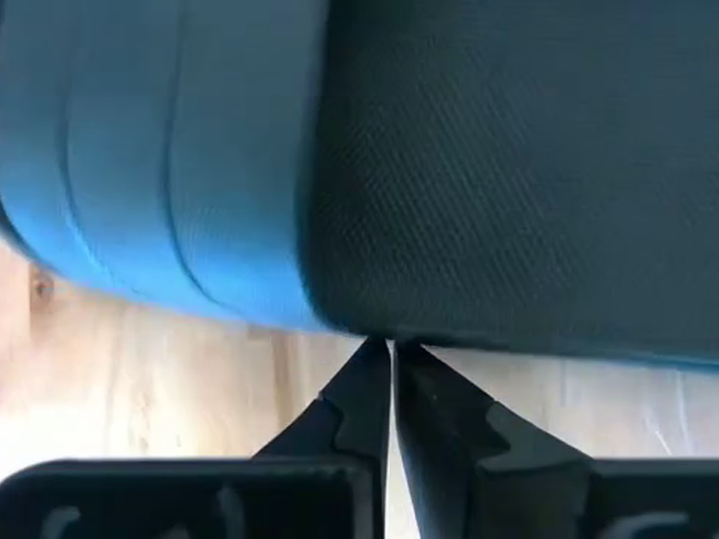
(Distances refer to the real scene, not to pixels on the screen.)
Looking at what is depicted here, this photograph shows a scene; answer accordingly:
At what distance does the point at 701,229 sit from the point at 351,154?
78mm

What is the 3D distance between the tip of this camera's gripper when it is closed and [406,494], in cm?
3.3

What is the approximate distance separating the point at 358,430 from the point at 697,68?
0.366 feet

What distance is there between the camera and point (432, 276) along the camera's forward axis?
10.7 cm

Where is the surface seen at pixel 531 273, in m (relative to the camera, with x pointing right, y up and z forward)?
(0.037, -0.001, 0.106)

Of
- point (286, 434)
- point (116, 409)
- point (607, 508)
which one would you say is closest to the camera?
point (607, 508)

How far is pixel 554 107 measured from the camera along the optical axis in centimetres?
11.3

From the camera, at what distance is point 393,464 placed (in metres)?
0.11

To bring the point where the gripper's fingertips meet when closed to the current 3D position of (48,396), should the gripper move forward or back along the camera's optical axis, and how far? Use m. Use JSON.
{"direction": "forward", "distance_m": 0.021}

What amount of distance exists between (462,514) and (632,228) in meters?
0.08

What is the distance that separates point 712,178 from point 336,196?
8.2 cm

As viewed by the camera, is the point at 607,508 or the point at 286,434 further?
the point at 286,434

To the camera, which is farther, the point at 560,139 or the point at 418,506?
the point at 560,139

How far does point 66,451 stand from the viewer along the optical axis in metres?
0.13

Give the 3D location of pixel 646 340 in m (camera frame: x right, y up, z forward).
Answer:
(0.059, -0.015, 0.101)

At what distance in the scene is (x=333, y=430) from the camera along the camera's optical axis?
64mm

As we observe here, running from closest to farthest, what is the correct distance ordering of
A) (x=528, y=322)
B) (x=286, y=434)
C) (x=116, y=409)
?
(x=286, y=434) → (x=528, y=322) → (x=116, y=409)

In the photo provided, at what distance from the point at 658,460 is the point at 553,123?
0.09 meters

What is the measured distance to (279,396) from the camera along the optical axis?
121 mm

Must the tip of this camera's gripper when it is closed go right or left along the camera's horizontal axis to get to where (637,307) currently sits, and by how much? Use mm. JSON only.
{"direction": "right", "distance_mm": 51}

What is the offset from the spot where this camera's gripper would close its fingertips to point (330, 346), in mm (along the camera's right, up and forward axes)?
(-14, 1, 11)

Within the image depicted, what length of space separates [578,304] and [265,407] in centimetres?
7.7

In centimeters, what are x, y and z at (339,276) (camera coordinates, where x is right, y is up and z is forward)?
(-0.5, -0.2, 10.8)

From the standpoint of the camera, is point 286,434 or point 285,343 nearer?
point 286,434

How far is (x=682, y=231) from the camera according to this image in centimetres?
10.5

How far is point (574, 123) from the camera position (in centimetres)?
11.2

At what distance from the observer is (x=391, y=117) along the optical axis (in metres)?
0.12
